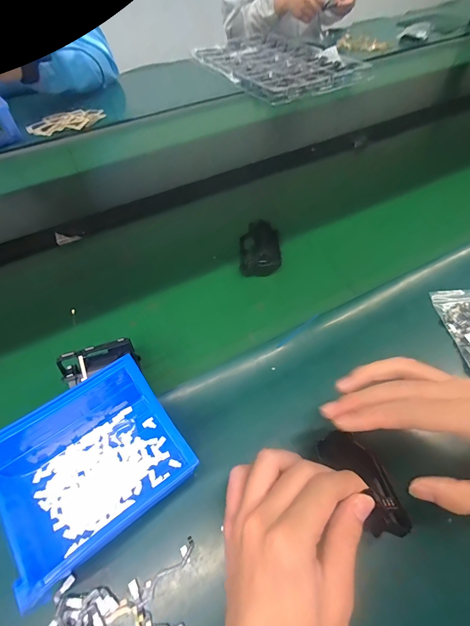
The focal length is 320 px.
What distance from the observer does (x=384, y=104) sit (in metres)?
0.77

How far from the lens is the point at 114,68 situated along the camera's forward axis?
835mm

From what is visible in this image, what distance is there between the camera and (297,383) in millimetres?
334

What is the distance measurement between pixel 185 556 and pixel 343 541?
0.422 feet

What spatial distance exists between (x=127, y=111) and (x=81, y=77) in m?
0.13

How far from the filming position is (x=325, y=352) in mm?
345

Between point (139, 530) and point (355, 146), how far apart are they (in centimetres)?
69.4

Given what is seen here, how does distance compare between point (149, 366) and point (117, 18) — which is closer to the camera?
point (149, 366)

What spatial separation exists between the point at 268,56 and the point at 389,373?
1.01m

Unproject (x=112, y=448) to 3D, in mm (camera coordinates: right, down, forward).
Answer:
(-111, 123, 288)

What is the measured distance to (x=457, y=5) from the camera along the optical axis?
1040 mm

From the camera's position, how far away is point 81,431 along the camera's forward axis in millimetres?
296

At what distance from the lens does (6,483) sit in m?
0.25

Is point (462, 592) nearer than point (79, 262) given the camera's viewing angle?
Yes

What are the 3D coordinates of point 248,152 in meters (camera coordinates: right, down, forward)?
(0.032, -0.376, 0.744)

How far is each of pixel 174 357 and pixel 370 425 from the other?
8.93 inches

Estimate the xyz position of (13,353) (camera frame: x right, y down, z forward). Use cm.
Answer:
(-28.5, 5.2, 40.9)

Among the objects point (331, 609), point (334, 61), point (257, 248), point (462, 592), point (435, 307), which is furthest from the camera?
point (334, 61)

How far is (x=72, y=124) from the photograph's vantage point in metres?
0.69

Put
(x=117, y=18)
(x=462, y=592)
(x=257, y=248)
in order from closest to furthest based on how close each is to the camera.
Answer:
(x=462, y=592)
(x=257, y=248)
(x=117, y=18)

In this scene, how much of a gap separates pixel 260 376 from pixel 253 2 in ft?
4.23

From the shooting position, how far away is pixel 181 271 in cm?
60.1

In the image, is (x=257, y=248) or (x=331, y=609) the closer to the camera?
(x=331, y=609)
